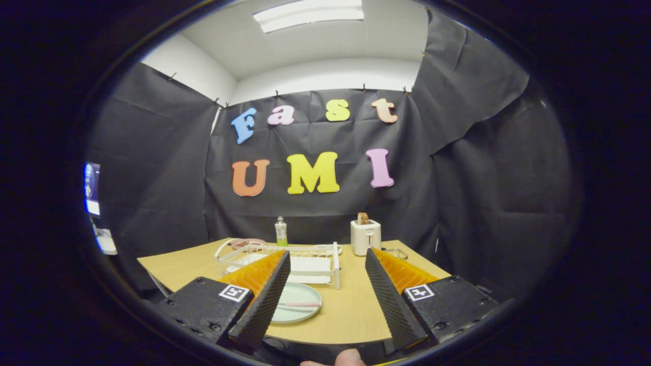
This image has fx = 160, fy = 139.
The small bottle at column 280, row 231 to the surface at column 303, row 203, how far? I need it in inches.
12.5 inches

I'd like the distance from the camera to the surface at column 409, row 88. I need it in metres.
1.182 metres

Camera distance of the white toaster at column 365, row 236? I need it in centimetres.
66.6 centimetres

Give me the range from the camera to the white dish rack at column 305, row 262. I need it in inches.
23.2 inches

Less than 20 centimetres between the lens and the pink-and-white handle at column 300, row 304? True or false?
False

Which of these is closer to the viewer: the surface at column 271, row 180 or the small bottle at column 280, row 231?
The small bottle at column 280, row 231

